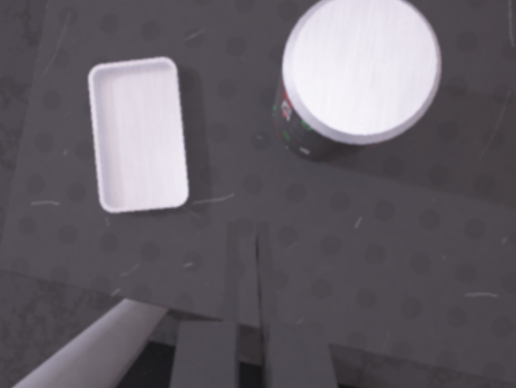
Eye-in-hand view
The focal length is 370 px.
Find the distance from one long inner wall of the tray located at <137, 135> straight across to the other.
62 mm
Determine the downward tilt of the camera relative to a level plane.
90°
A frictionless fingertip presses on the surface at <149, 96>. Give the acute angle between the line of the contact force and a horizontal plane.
90°
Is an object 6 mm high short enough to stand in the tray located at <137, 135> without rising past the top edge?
Yes
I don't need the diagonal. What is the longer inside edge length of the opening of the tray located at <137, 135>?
106 mm
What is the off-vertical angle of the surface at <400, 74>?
90°
